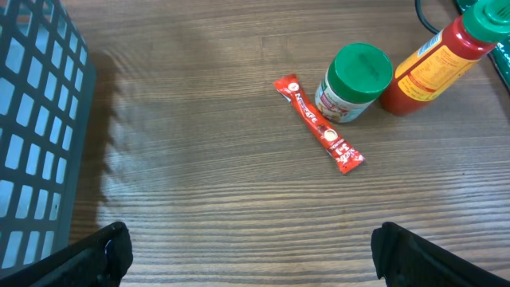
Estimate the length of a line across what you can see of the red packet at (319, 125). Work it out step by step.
Real size ≈ 15.3 cm
Opposite edges: (281, 79), (354, 166)
Size in the image = √((354 − 281)² + (166 − 79)²) = 114 px
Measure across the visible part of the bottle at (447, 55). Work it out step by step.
Real size ≈ 4.8 cm
Opposite edges: (432, 37), (462, 73)
Size in the image = √((462 − 432)² + (73 − 37)²) = 47 px
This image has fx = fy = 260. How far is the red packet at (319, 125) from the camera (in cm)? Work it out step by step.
Depth = focal length × real size / size in the image = 260 × 15.3 / 114 = 34.9 cm
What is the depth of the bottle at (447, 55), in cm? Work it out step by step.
Depth = focal length × real size / size in the image = 260 × 4.8 / 47 = 26.6 cm
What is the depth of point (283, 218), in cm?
31.1
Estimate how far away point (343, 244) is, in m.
0.304
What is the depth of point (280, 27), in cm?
40.0
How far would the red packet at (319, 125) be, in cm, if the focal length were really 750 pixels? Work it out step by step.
Depth = focal length × real size / size in the image = 750 × 15.3 / 114 = 100.7 cm
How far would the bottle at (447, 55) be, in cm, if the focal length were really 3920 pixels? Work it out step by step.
Depth = focal length × real size / size in the image = 3920 × 4.8 / 47 = 400.3 cm
